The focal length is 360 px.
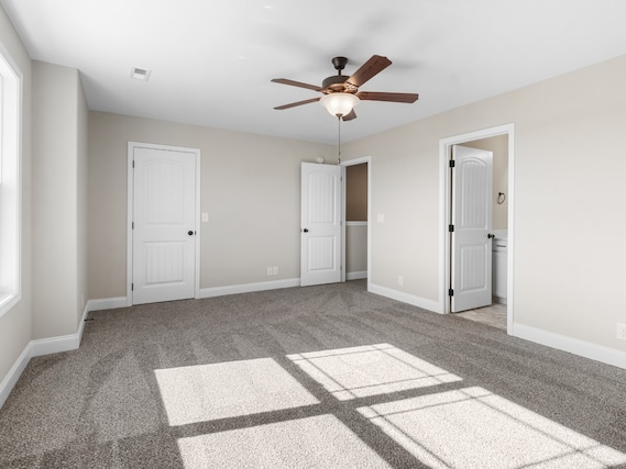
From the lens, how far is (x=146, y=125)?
461 cm

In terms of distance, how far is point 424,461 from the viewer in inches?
66.0

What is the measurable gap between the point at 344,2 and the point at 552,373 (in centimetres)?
294

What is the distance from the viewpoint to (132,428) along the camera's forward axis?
1.93 meters

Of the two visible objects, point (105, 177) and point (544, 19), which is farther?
point (105, 177)

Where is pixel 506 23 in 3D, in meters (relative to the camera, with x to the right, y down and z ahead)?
(1.26, -1.38, 2.32)

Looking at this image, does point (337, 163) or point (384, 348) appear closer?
point (384, 348)

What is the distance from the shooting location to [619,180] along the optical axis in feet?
9.05

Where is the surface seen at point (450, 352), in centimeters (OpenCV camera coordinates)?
(119, 102, 307)

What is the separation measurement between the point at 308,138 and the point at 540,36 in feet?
12.1

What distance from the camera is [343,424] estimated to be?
6.47 feet

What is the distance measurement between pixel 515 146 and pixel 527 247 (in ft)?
3.27

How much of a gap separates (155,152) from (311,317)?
2.96 meters

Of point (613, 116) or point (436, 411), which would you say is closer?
point (436, 411)

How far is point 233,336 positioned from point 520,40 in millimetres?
3399

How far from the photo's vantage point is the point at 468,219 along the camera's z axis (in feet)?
14.6

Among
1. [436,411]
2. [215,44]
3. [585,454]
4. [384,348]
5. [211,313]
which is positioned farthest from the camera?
[211,313]

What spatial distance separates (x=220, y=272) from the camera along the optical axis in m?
5.18

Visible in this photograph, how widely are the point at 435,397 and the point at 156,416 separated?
1704 millimetres

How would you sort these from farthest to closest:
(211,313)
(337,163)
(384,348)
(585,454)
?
(337,163)
(211,313)
(384,348)
(585,454)

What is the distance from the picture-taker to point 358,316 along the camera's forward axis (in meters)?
4.17

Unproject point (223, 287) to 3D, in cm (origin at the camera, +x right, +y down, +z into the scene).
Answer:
(-130, 77, 520)

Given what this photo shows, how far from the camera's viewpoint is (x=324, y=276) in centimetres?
608
